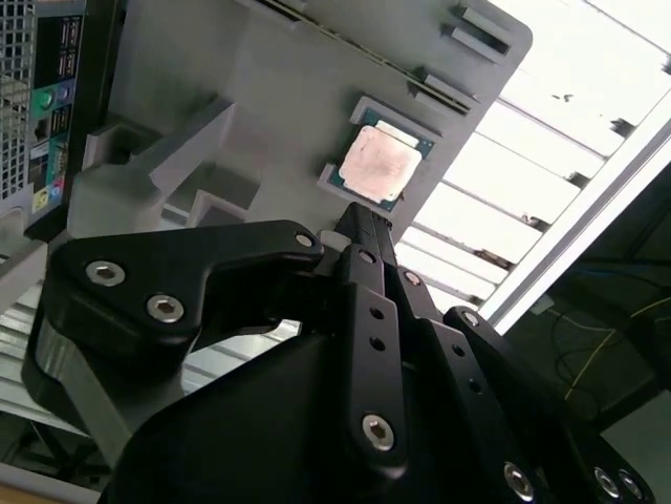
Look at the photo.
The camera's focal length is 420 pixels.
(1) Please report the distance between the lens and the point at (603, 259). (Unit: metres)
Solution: 1.173 m.
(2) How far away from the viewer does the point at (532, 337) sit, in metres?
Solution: 1.404 m.
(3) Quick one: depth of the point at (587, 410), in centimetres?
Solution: 159.4 cm.
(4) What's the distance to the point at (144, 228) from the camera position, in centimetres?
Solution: 15.6 cm.
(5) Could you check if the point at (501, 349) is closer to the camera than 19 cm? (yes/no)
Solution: Yes.
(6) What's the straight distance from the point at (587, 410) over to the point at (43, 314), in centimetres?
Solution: 193.9 cm.
